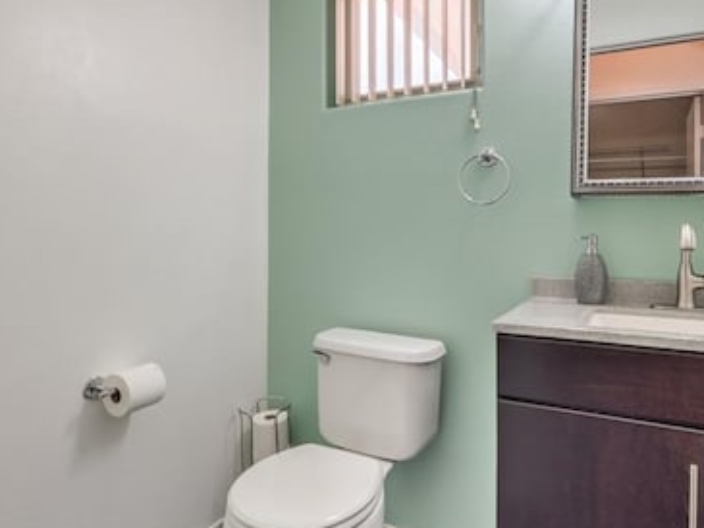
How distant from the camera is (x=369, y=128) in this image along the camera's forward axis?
1.73 m

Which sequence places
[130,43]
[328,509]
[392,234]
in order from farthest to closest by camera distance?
[392,234]
[130,43]
[328,509]

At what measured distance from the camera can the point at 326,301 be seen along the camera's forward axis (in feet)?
6.11

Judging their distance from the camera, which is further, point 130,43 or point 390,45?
point 390,45

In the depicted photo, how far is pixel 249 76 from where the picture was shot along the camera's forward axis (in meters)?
1.85

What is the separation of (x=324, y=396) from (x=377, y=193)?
72 centimetres

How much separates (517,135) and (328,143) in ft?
2.29

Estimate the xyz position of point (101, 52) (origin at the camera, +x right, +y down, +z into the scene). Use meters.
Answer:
(-0.70, -0.60, 1.35)

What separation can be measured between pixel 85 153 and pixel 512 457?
1342 mm

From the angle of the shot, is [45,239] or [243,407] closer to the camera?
[45,239]

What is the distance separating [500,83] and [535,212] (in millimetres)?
425

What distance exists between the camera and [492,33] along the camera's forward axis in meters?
1.49

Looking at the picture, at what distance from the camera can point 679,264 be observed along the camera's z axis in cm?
128

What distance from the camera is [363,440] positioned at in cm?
157

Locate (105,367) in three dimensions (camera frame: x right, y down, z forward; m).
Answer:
(-0.70, 0.29, 1.41)

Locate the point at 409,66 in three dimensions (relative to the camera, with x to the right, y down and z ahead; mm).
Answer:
(211, -718, 1705)

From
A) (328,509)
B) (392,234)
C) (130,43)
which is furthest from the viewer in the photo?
(392,234)

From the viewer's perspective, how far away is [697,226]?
1274 mm

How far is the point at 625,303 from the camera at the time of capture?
53.2 inches

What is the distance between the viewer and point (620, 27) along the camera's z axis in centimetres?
131

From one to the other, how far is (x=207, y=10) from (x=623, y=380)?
1.69 meters

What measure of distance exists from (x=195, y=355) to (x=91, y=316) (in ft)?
1.33

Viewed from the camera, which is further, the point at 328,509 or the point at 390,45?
the point at 390,45
